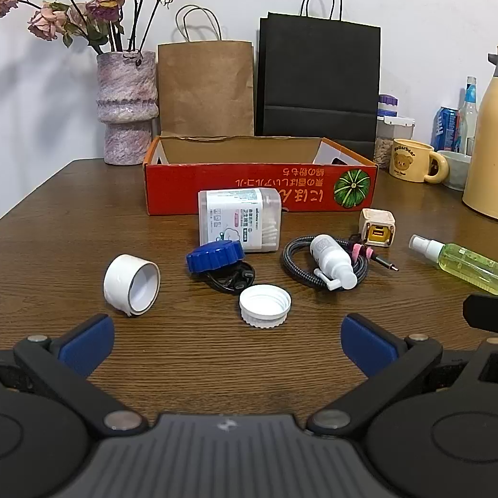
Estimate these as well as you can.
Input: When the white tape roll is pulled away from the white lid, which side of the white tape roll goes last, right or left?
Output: Right.
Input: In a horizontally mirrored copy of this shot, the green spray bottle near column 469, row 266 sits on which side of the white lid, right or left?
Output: Left.
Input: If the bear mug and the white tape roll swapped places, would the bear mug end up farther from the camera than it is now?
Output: No.
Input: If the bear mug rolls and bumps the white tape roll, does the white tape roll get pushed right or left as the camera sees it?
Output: Left.
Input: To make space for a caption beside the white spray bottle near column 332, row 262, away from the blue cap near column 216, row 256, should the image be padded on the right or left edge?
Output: Right.
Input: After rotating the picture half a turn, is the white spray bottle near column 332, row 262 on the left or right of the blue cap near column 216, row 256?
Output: Left.
